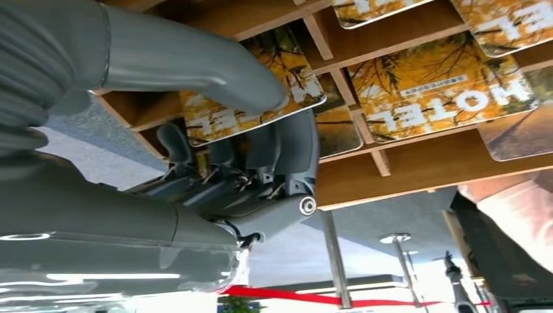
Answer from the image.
Relative to the camera, the point at column 341, row 106 sits at a depth of 0.11 metres.
The point at column 494, row 62 is at a depth of 0.10 metres.
The real-world distance between the point at column 341, row 106 and the point at column 494, row 62 is approximately 0.05 metres.
